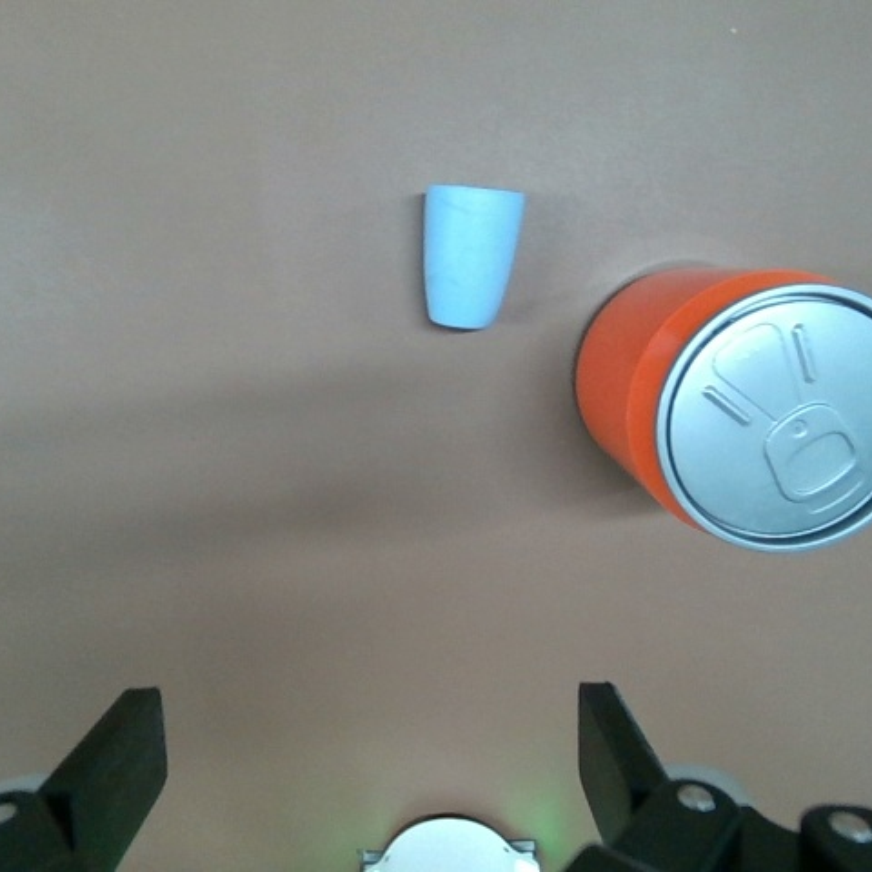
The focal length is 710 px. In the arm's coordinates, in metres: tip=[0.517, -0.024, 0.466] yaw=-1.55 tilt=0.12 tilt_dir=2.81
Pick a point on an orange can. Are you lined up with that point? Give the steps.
Orange can: at (763, 398)
Going straight down, the gripper lands at: (423, 384)
Gap right in the image ≈ 0.209 m
Gap up in the image ≈ 0.021 m
Image right, in the arm's axes = (cos(yaw), sin(yaw)) = (cos(-1.55), sin(-1.55)) = (0.021, -1.000)
Image up, in the arm's axes = (-sin(yaw), cos(yaw)) = (1.000, 0.021)
Move = gap right × image right + gap up × image up = 0.209 × (0.021, -1.000) + 0.021 × (1.000, 0.021) = (0.025, -0.209) m
Goal = tip + move = (0.517, -0.024) + (0.025, -0.209) = (0.542, -0.233) m
Distance to move = √(0.025² + (-0.209)²) = 0.210 m
Lined up (within 0.02 m)? 0.210 ≥ 0.02, so no
